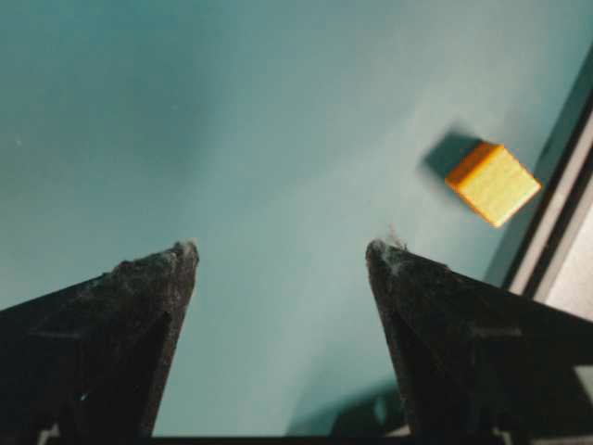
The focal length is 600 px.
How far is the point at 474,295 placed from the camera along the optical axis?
107 mm

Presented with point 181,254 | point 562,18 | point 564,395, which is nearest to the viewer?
point 564,395

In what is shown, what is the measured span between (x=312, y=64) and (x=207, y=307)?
0.124 meters

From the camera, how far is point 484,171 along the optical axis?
0.258 meters

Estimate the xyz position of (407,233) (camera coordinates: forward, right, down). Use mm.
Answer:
(289, 55, 1)

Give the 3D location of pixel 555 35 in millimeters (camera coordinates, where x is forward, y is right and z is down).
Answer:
(269, 118, -88)

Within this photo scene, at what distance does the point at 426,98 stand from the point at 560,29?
6.6cm

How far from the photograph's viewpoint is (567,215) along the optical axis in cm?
28.3

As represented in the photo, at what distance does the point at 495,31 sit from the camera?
0.267 meters

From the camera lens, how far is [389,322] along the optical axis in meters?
0.136

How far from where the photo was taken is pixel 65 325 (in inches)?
3.69

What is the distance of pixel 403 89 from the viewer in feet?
0.889

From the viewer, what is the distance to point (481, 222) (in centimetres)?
29.0

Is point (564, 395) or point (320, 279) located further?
point (320, 279)

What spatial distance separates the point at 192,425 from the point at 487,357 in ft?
0.827

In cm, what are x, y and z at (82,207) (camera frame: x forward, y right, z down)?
(27.6, -9.7, -1.1)

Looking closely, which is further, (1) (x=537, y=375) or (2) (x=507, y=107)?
(2) (x=507, y=107)

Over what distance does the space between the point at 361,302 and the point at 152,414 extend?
184mm

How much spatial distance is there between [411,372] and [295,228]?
6.50 inches

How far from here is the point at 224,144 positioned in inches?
10.71

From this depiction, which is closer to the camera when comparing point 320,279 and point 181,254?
point 181,254

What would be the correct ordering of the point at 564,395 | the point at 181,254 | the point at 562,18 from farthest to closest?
1. the point at 562,18
2. the point at 181,254
3. the point at 564,395

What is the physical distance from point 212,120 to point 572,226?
174 millimetres
